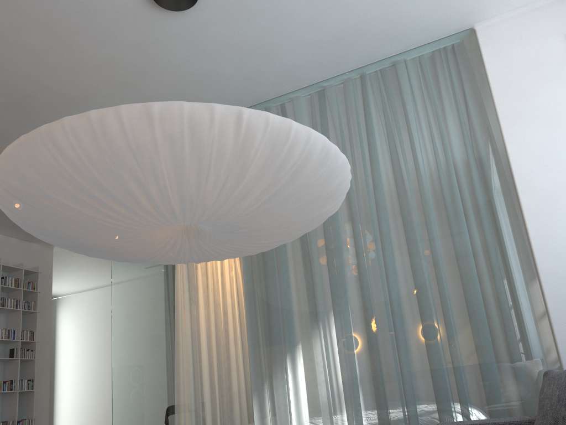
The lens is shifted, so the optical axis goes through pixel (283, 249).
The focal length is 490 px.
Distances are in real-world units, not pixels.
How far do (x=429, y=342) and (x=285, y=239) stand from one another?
104 cm

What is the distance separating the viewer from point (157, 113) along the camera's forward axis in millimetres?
1448

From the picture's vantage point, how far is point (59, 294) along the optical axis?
331 inches

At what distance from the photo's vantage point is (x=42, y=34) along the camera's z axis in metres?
2.68

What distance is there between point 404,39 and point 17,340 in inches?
185

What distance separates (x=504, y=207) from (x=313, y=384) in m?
1.49

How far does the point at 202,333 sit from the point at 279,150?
1984mm

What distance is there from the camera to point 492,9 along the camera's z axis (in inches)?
113

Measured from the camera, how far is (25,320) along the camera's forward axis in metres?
5.48

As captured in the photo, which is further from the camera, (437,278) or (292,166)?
(437,278)

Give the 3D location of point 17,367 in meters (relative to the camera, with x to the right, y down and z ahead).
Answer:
(-2.77, 1.23, 5.09)

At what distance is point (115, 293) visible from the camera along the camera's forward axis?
3703mm

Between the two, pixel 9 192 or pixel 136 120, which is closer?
pixel 136 120

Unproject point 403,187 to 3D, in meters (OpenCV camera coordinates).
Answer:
(0.73, -0.37, 2.96)

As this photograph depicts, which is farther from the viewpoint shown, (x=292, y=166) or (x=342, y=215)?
(x=342, y=215)

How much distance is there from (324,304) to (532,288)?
114cm

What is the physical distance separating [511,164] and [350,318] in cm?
126

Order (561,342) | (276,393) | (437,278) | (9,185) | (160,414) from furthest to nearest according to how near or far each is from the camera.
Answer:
(160,414) → (276,393) → (437,278) → (561,342) → (9,185)

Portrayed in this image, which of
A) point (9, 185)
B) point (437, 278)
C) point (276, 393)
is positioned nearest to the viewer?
point (9, 185)

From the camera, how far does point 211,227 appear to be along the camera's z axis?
204 centimetres

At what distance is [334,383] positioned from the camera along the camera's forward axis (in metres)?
2.87

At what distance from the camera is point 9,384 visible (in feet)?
16.3

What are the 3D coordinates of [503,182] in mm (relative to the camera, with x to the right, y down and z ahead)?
(1229, -370, 2727)
